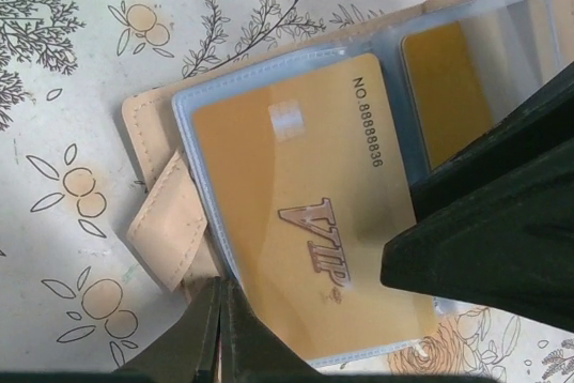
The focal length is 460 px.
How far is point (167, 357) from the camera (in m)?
0.084
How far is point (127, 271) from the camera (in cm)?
14.5
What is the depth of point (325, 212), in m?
0.135
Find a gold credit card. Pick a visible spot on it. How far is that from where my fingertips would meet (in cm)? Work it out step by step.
Where the fingertips would meet: pixel (222, 287), depth ≈ 14.9 cm
Gold credit card: pixel (297, 138), depth ≈ 13.2 cm
Ahead = object depth − fingertip depth = 13.2 − 14.9 = -1.7 cm
Right of the fingertips ≈ 2.2 cm
Down from the fingertips ≈ -4.5 cm
Total distance = √(ahead² + right² + down²) = √((-1.7)² + 2.2² + (-4.5)²) = 5.3 cm
